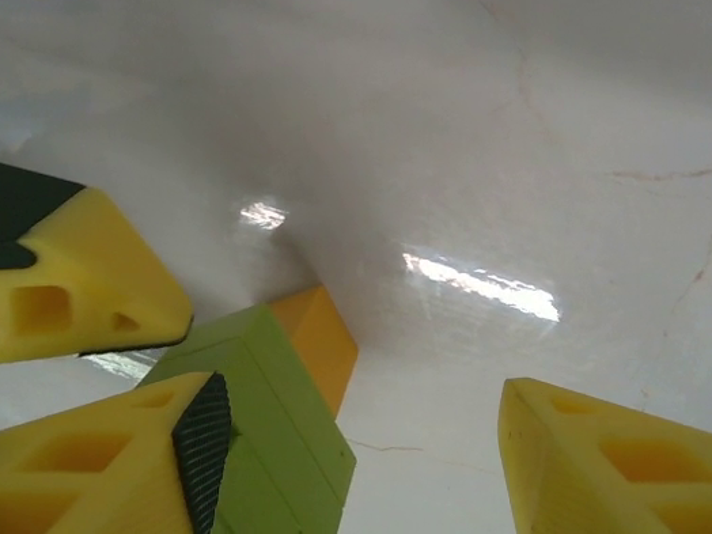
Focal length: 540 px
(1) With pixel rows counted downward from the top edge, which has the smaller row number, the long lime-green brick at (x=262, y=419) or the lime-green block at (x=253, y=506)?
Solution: The long lime-green brick
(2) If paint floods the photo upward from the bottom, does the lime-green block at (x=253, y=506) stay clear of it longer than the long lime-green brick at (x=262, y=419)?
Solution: No
